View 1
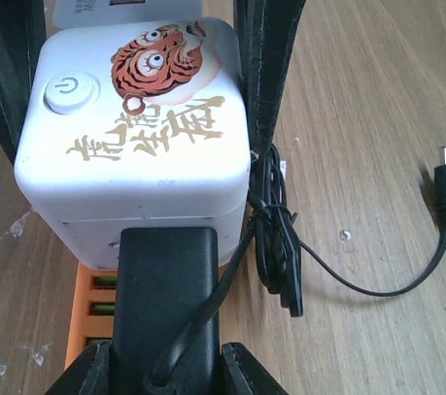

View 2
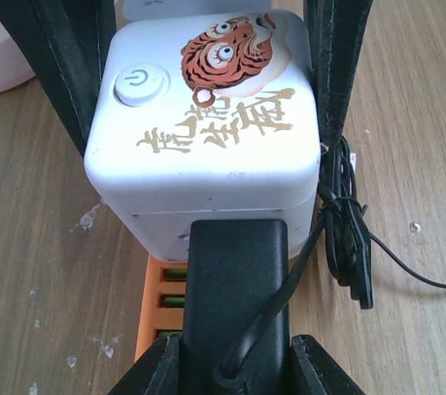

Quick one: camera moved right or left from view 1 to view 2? left
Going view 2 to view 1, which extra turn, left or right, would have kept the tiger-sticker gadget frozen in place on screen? left
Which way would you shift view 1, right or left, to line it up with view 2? right
